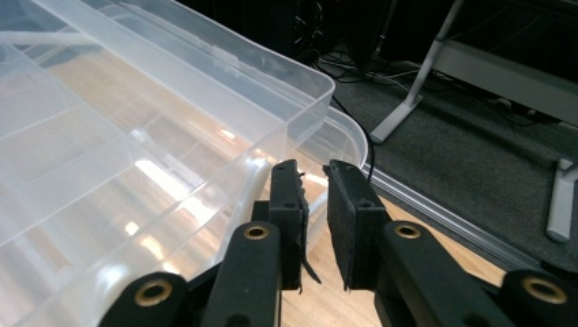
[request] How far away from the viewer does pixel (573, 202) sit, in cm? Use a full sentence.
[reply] Pixel (573, 202) is at a depth of 124.4 centimeters.
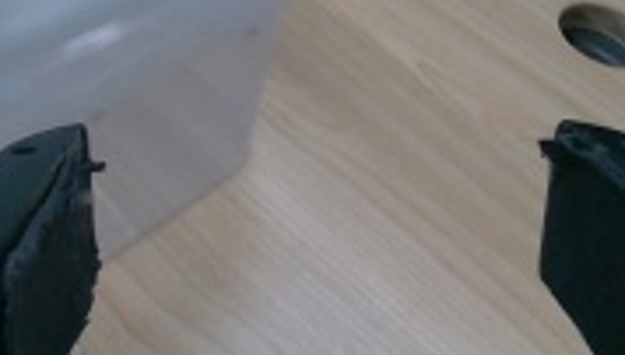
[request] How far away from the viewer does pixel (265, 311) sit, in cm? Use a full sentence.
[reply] Pixel (265, 311) is at a depth of 27.3 centimeters.
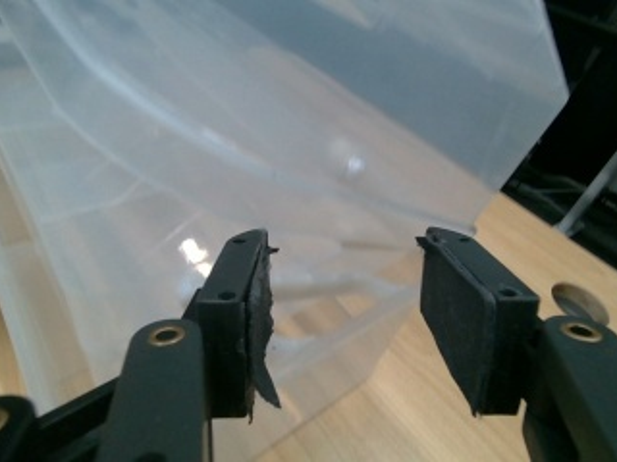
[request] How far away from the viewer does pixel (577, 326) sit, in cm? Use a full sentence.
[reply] Pixel (577, 326) is at a depth of 6.7 centimeters.
